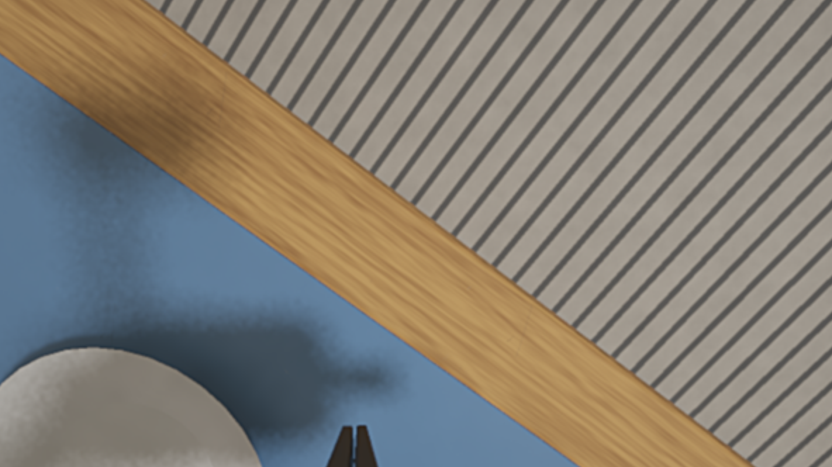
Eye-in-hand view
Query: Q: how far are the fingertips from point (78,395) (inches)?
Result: 6.3 inches
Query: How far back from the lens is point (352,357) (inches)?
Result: 9.3 inches
